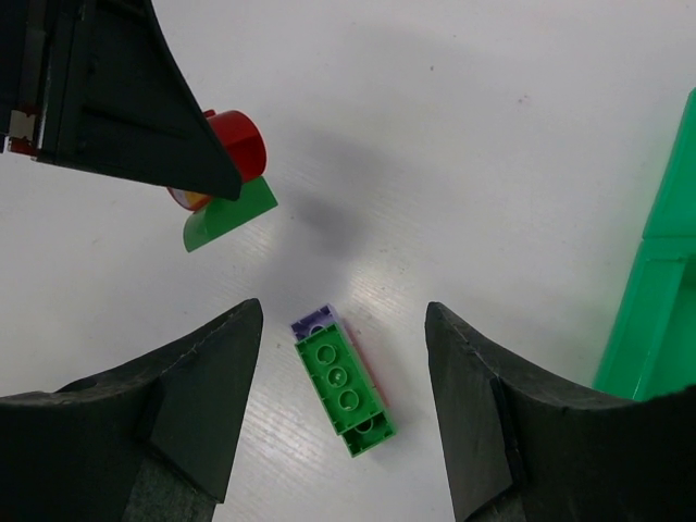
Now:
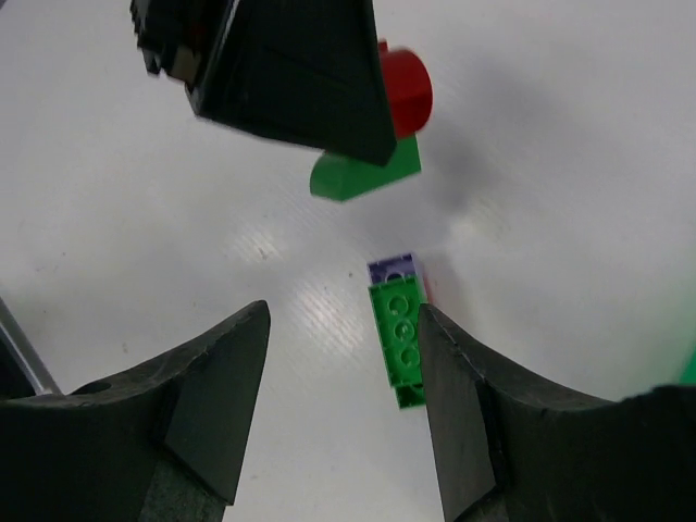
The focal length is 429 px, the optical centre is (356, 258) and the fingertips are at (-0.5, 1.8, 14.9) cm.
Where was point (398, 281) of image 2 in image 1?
[320, 331]
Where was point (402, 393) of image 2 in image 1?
[350, 438]
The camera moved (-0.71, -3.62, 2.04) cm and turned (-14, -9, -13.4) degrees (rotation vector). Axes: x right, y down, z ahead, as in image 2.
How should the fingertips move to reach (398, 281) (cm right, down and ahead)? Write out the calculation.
Match in image 1: (320, 331)
Lens distortion: small
Without the rotation = (320, 331) rotated by (14, 9, 13.4) degrees = (384, 224)
Shift in y = 224 - 281 = -57 px
Pixels from centre = 224 - 258 = -34 px
Depth = (focal length * move down - pixels from centre * move ahead) / shift = (429 * (-3.62) - (-34) * 2.04) / (-57) = (-1552.98 - (-69.36)) / (-57) = -1483.62 / (-57) = 26.0 cm
Right of the camera = (x - centre x) * depth / focal length = (398 - 356) * 26.0 / 429 = 2.5 cm
Down from the camera = (y - centre y) * depth / focal length = (281 - 258) * 26.0 / 429 = 1.4 cm
Offset = (right, down, depth) - fingertips = (2.5, 1.4, 26.0) - (-0.5, 1.8, 14.9) = (3.0, -0.4, 11.1) cm
Between the fingers? no
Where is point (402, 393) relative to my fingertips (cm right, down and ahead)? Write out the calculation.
Match in image 1: (350, 438)
Lens distortion: small
Without the rotation = (350, 438) rotated by (14, 9, 13.4) degrees = (388, 327)
Shift in y = 327 - 393 = -66 px
Pixels from centre = 327 - 258 = 69 px
Depth = (focal length * move down - pixels from centre * move ahead) / shift = (429 * (-3.62) - 69 * 2.04) / (-66) = (-1552.98 - 140.76) / (-66) = -1693.74 / (-66) = 25.7 cm
Right of the camera = (x - centre x) * depth / focal length = (402 - 356) * 25.7 / 429 = 2.8 cm
Down from the camera = (y - centre y) * depth / focal length = (393 - 258) * 25.7 / 429 = 8.1 cm
Offset = (right, down, depth) - fingertips = (2.8, 8.1, 25.7) - (-0.5, 1.8, 14.9) = (3.3, 6.3, 10.8) cm
Between the fingers? no
